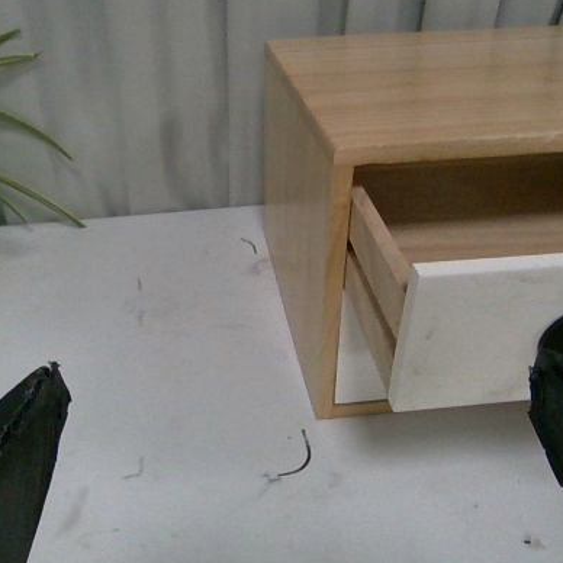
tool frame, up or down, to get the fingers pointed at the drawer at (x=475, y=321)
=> down
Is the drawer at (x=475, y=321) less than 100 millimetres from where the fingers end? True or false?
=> false
